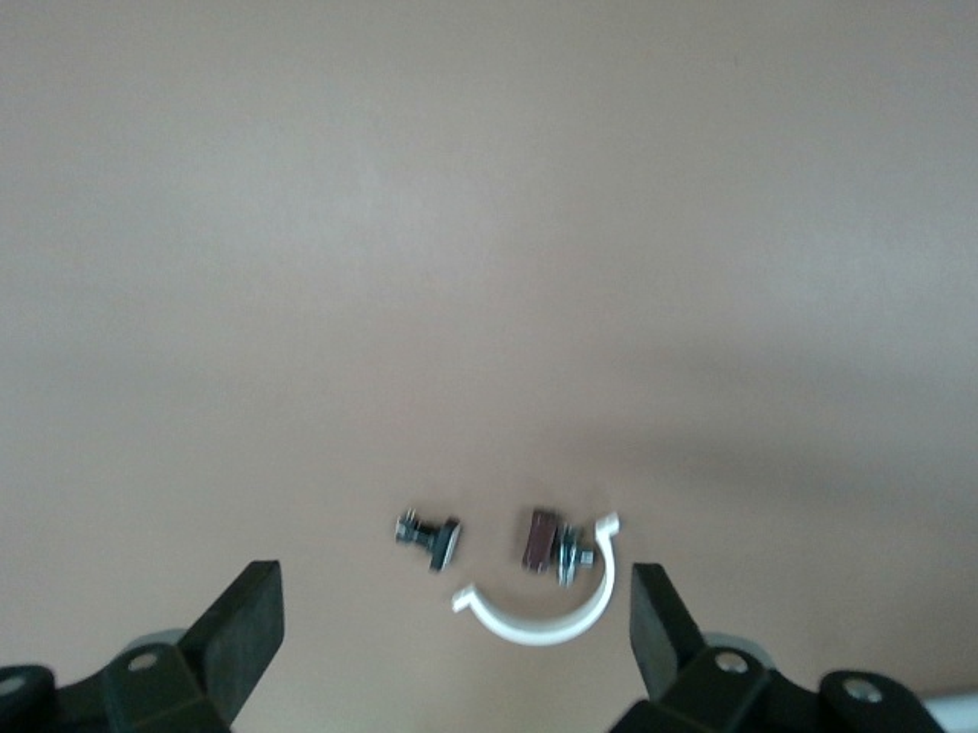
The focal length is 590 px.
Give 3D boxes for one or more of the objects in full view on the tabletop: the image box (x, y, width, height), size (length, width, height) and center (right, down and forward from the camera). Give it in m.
- black metal knob: [396, 510, 65, 63], [0.065, 0.050, 0.029], [-0.066, 0.180, 0.626] m
- white curved handle: [452, 513, 168, 133], [0.197, 0.103, 0.020], [0.068, 0.243, 0.629] m

